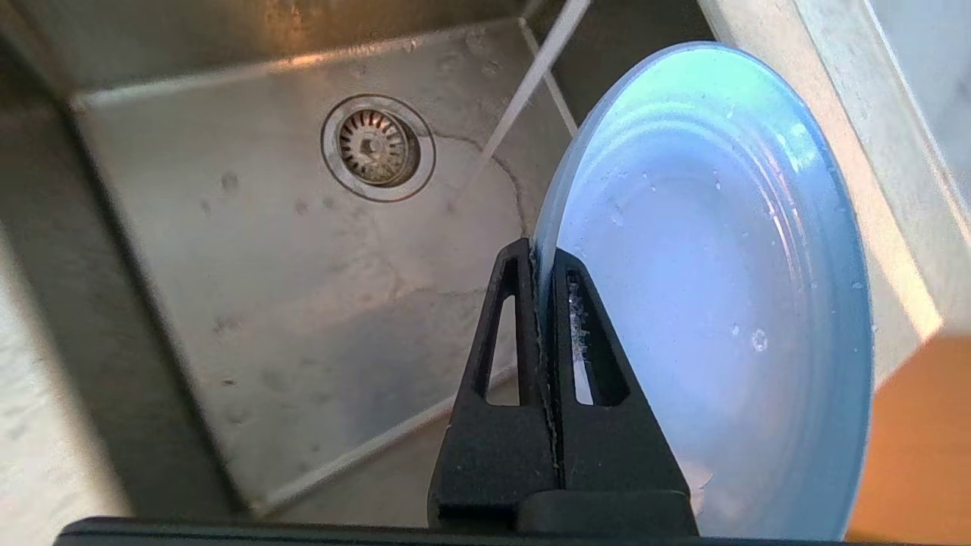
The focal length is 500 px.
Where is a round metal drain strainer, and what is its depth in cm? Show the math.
Position in the image: (375, 135)
Edge pixels: (323, 127), (432, 168)
Size in the image = sqrt((432 - 323)^2 + (168 - 127)^2) = 116 px
Actual size: about 11.4 cm
Depth = focal length * actual size / size in the image = 500 * 11.4 / 116 = 49.1 cm
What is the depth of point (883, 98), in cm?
45.5
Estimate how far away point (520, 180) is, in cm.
56.4
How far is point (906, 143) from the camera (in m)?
0.46
